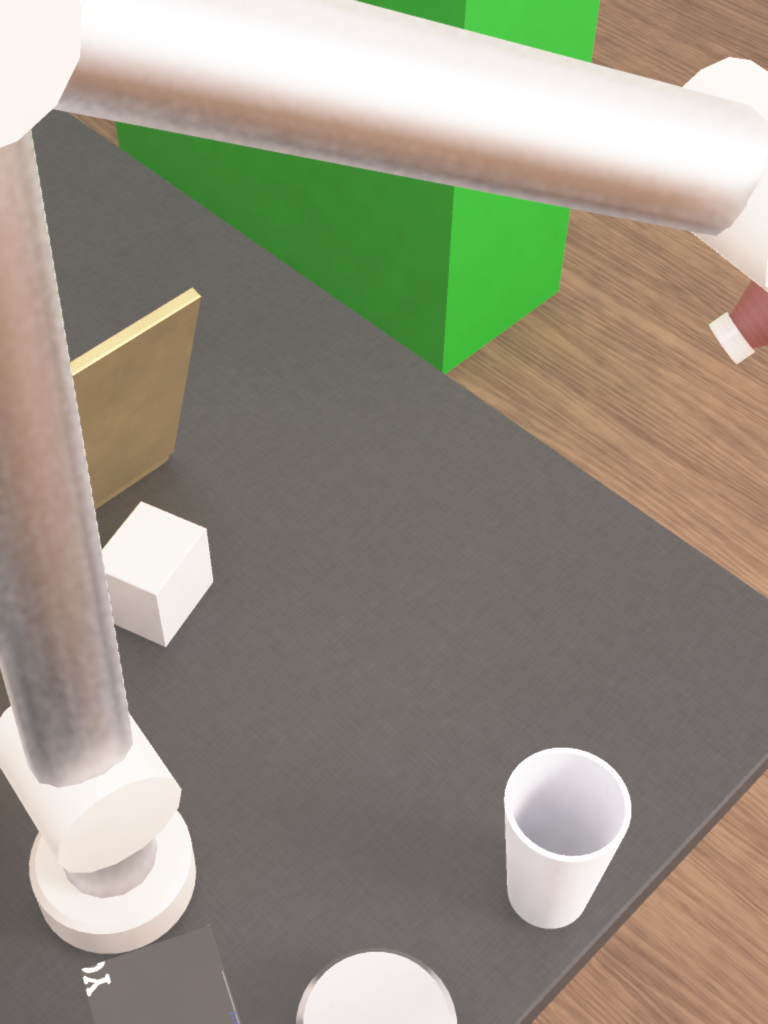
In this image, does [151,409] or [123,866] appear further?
[151,409]

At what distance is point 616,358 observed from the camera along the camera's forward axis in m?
2.016

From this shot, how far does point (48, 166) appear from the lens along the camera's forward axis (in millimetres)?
1265

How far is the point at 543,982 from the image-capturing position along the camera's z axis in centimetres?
80.6

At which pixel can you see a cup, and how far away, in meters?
(565, 823), 0.824 meters

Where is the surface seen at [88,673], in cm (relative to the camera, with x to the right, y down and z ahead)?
(-13.1, 7.2, 63.9)

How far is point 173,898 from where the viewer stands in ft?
2.629

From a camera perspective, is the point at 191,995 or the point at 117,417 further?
the point at 117,417

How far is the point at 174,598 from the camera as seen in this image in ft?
3.045

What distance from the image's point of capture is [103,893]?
0.792m

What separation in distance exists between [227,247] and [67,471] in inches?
26.90

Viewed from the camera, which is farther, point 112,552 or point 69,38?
point 112,552

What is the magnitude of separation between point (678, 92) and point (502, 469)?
0.518 m

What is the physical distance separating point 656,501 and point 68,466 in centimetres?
138.7

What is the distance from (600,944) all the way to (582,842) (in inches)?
2.58

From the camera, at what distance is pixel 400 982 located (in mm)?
769

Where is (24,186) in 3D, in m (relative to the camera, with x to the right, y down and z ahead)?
(-0.113, -0.102, 0.453)

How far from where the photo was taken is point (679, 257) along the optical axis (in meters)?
2.155
